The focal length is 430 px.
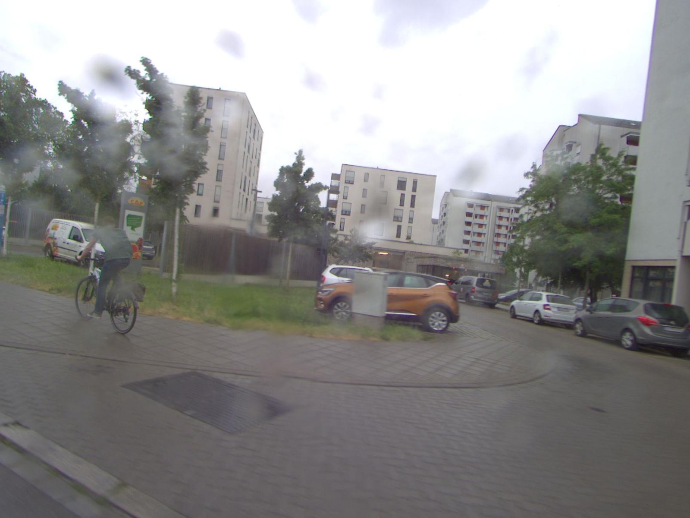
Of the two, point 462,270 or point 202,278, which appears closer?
point 202,278

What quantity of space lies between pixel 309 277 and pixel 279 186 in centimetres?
939

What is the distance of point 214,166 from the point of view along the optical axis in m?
57.5

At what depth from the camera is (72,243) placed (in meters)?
17.1

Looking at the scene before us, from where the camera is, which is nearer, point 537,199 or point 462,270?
point 537,199

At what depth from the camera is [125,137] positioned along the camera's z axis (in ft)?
40.7

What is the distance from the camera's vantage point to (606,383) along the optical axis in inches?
289

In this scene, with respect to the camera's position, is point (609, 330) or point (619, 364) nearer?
point (619, 364)

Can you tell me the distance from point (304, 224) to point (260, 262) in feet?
15.4

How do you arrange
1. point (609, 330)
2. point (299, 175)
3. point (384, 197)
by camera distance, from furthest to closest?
point (384, 197) → point (299, 175) → point (609, 330)

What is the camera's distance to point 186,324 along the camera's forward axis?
774cm

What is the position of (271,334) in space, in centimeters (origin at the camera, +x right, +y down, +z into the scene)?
(-136, 134, 775)

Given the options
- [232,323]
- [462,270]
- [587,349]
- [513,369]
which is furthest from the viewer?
[462,270]

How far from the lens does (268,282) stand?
2381 cm

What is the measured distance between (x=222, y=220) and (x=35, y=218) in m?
28.9

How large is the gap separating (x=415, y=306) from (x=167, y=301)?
21.0 feet

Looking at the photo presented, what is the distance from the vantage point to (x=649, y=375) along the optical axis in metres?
8.92

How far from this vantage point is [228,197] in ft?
189

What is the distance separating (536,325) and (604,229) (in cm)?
977

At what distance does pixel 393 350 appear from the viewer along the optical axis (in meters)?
7.79

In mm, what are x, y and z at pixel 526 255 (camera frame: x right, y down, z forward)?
(10324, -175, 24577)

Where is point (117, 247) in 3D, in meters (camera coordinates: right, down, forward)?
(-3.40, -0.17, 6.25)

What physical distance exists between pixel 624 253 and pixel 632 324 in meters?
11.2
